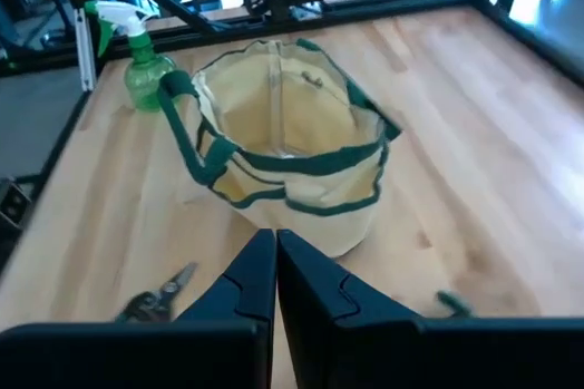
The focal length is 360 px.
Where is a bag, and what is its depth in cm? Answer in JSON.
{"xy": [284, 134], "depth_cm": 44.4}
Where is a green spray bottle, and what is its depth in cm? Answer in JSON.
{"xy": [151, 65], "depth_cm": 54.7}
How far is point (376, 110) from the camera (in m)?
0.274
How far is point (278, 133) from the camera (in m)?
0.446
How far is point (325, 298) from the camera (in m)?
0.067
